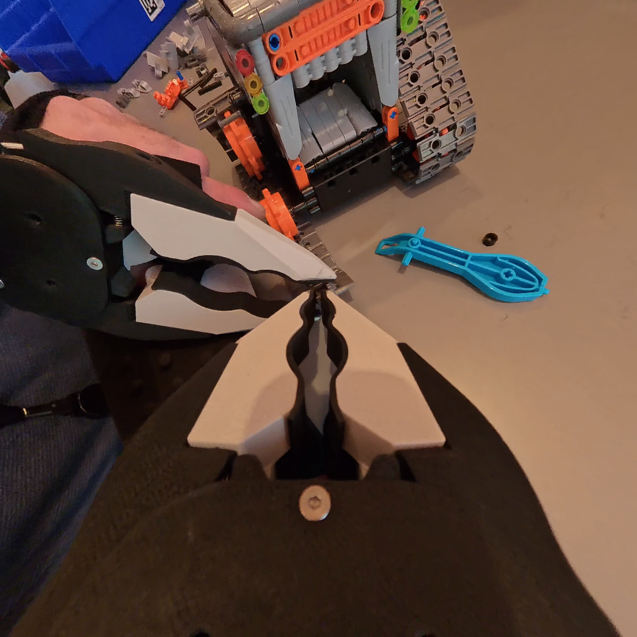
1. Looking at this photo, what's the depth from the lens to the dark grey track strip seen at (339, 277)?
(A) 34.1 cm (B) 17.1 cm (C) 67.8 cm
(B)
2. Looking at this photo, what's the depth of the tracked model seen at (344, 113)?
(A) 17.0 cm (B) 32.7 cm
(A)
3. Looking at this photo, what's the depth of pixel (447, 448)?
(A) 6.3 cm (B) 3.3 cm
(A)
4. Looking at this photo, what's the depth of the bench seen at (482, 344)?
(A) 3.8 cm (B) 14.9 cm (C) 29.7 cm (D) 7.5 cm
(B)
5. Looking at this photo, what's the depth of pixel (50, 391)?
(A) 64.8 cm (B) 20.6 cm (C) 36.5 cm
(B)
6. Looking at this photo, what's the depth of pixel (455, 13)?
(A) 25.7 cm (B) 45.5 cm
(A)
